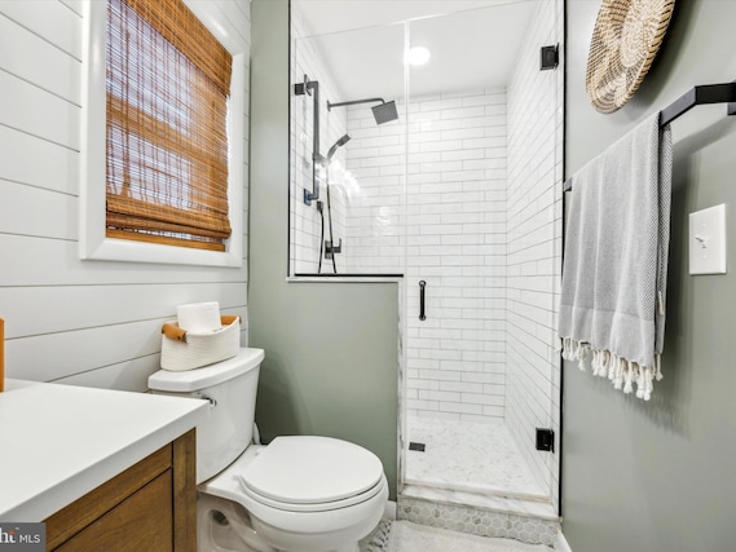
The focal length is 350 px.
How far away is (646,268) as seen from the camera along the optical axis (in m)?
0.75

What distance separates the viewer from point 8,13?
2.73 ft

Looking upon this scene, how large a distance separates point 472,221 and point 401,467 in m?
1.62

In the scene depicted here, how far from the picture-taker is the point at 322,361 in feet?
5.54

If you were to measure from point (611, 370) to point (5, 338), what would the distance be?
146cm

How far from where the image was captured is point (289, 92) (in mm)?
1783

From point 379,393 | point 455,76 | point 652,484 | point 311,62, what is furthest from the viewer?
point 455,76

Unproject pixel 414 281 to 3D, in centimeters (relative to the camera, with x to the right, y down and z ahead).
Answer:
(33, 4, 245)

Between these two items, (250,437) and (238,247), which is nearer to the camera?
(250,437)

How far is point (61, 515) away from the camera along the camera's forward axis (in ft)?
1.30

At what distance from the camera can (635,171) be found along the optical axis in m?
0.79

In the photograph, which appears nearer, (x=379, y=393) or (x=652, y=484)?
(x=652, y=484)

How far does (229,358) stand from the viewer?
1.33 m

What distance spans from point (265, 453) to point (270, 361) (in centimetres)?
51

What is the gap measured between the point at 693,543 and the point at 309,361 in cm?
138

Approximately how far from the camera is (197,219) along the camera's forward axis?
4.75 feet

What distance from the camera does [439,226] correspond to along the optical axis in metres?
2.45

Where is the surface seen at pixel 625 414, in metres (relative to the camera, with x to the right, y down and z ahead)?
(0.74, 0.40, 1.00)

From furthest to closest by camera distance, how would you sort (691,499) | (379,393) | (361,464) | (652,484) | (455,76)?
(455,76)
(379,393)
(361,464)
(652,484)
(691,499)

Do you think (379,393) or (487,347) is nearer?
(379,393)

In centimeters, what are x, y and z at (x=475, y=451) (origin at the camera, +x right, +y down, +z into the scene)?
(63, 104, 205)

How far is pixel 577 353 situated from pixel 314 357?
1115 mm

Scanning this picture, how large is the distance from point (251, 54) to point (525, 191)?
1680mm
